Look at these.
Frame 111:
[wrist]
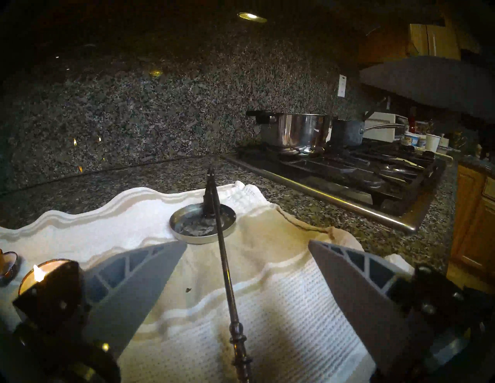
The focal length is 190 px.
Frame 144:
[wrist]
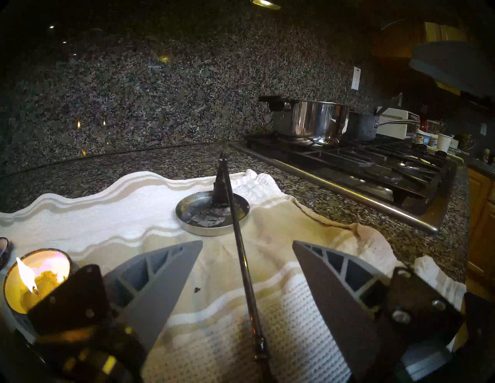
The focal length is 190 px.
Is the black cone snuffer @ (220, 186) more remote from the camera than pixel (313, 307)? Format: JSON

{"estimate": true}

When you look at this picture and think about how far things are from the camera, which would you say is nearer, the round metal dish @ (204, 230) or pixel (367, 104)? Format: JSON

{"estimate": "round metal dish @ (204, 230)"}

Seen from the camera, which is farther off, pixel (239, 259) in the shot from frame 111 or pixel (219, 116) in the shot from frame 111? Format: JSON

{"estimate": "pixel (219, 116) in the shot from frame 111"}

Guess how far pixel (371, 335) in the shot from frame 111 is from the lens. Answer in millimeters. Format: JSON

{"estimate_mm": 56}

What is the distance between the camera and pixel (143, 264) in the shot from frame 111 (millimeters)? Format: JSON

{"estimate_mm": 76}

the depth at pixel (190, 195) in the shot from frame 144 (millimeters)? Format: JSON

{"estimate_mm": 235}

